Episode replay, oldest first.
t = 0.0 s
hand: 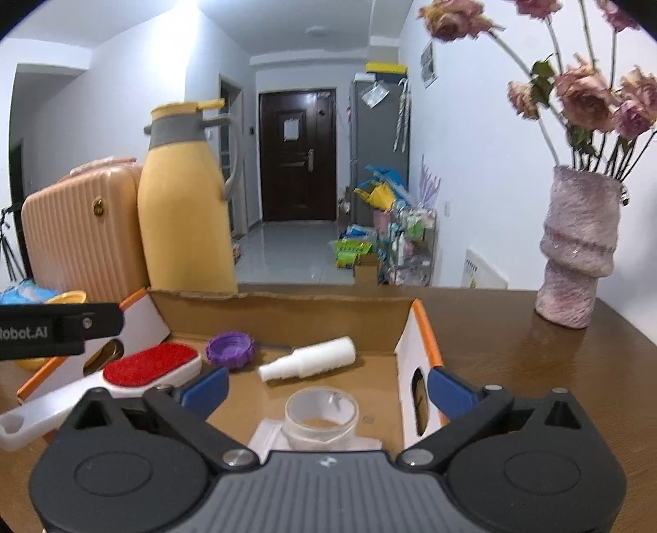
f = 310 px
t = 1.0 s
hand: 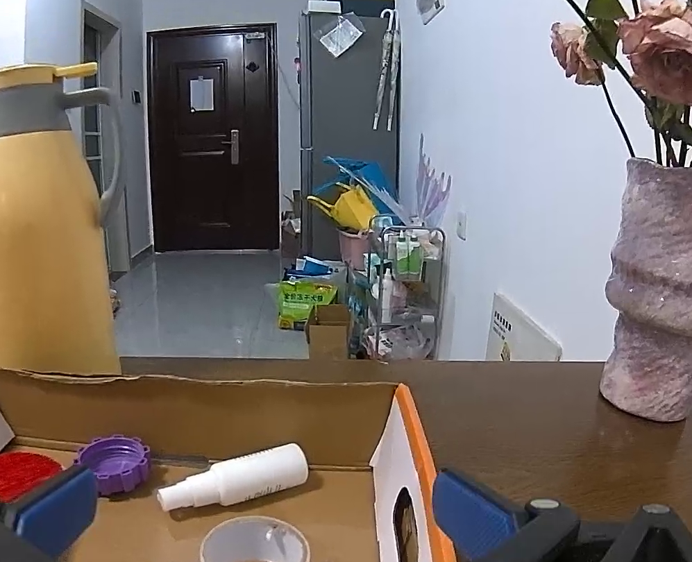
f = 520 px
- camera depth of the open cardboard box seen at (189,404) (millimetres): 333
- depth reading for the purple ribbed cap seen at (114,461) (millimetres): 305
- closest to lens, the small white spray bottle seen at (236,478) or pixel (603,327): small white spray bottle seen at (236,478)
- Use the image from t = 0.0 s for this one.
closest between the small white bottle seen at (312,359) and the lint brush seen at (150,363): lint brush
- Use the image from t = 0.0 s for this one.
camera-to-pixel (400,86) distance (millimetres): 2295
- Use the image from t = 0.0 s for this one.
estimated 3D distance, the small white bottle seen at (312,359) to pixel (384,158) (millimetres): 2727
